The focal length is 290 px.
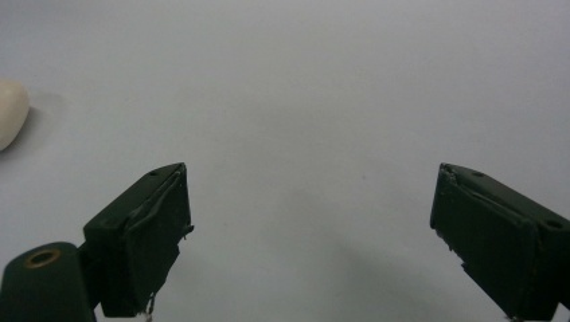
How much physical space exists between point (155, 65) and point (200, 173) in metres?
0.097

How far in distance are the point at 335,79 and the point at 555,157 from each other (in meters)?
0.132

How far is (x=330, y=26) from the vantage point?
22.3 centimetres

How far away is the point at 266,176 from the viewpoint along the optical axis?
6.16 inches

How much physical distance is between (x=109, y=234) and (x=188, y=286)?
79mm

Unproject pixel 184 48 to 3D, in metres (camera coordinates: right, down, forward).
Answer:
(-0.072, -0.081, 0.210)

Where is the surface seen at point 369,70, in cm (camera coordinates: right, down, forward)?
(5.7, -6.1, 19.7)

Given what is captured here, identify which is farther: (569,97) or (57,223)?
(569,97)

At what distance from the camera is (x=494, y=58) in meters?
0.204

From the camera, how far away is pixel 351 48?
0.209 metres

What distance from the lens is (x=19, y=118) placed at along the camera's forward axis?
16.2 centimetres

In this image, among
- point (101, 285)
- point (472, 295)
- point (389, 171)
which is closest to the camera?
point (101, 285)

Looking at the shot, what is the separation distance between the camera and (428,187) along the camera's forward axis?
153mm

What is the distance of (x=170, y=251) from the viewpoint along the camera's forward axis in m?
0.079

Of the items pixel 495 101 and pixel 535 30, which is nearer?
pixel 495 101

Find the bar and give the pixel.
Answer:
(12, 113)

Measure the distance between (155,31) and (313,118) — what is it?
14.5cm

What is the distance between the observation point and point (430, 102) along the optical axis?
0.598 ft
